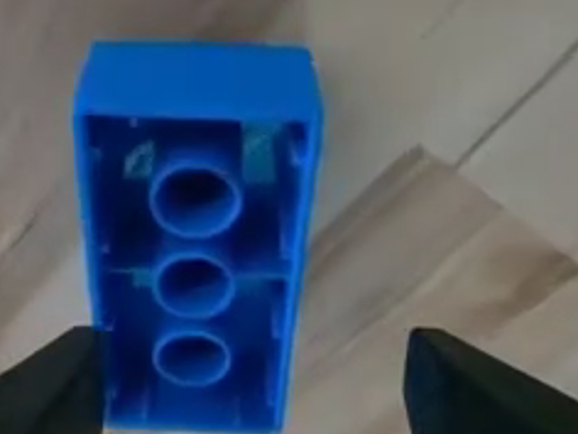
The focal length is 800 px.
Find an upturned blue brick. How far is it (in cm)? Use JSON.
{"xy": [197, 241], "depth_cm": 11.6}
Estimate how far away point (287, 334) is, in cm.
12.5
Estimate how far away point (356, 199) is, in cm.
13.8
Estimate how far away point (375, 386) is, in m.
0.166
